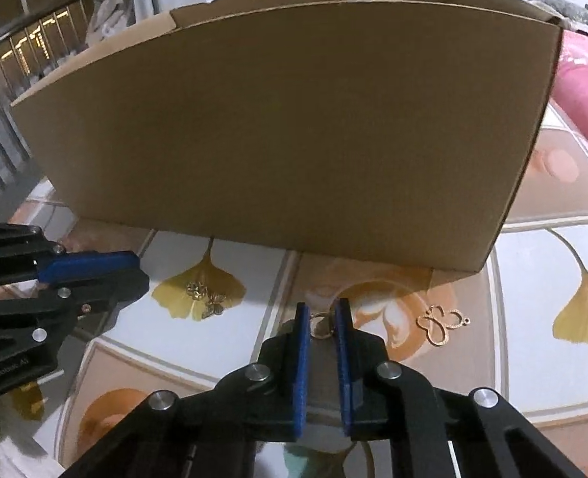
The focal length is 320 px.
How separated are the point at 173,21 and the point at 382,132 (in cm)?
32.3

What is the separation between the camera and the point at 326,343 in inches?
4.92

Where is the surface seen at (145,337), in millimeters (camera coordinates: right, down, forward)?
(-76, 49, 141)

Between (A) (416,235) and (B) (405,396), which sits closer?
(B) (405,396)

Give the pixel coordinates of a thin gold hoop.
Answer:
[322, 326]

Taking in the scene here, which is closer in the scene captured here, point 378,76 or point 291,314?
point 378,76

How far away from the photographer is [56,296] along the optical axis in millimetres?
111

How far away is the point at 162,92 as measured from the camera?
98mm

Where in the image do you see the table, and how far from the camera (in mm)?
(553,383), 82 mm

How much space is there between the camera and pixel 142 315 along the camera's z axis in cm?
14.9

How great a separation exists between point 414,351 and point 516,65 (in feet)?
0.355

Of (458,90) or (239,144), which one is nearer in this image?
(458,90)

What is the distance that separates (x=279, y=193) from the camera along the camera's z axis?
5.00 inches

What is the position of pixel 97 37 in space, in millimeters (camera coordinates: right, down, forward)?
(-1239, -1209, 1344)

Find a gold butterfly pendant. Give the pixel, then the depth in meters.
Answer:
[443, 323], 0.118 meters

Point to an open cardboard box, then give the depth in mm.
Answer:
[283, 128], 99 mm

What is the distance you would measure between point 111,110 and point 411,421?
153 millimetres

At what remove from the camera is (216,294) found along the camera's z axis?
0.495ft

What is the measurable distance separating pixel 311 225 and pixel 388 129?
61 millimetres

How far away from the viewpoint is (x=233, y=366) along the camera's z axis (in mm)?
125

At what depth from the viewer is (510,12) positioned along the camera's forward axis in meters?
0.072
